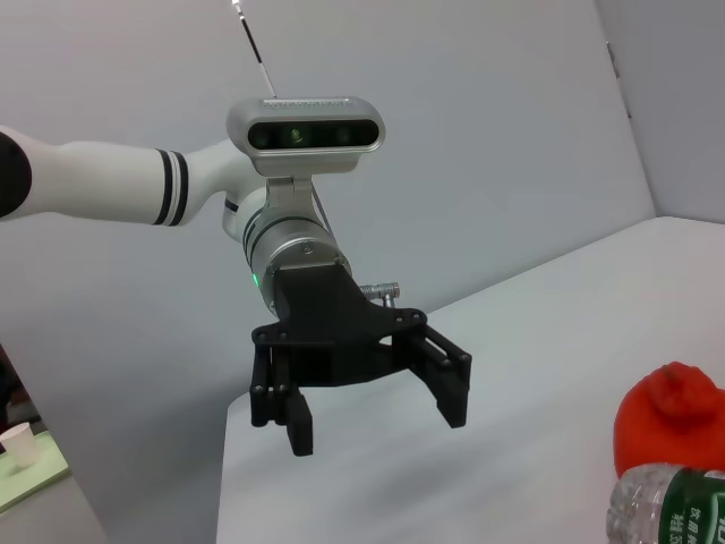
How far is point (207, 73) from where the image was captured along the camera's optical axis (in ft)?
2.543

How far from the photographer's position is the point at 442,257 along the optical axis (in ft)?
2.841

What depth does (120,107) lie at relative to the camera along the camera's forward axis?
0.762 metres

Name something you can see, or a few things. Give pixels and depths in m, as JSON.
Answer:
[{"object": "bottle", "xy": [670, 509], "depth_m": 0.302}]

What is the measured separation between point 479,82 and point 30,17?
0.503 m

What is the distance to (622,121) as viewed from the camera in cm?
87.2

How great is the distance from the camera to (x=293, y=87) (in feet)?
2.633

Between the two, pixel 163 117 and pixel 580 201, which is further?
pixel 580 201

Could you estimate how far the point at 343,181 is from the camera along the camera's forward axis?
32.72 inches

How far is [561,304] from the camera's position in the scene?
0.730 metres

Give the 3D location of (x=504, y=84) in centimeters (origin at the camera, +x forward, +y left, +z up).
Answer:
(84.0, -16.4, 23.0)

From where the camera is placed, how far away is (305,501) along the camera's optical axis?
53.9 centimetres

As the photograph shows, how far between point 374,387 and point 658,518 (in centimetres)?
41.6

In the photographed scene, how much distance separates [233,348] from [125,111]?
0.984 ft

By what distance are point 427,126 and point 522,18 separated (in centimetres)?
17.0

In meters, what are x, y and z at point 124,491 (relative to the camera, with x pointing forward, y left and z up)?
(0.847, 0.301, -0.267)

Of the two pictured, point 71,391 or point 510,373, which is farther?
point 71,391

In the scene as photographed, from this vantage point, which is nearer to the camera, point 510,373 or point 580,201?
point 510,373
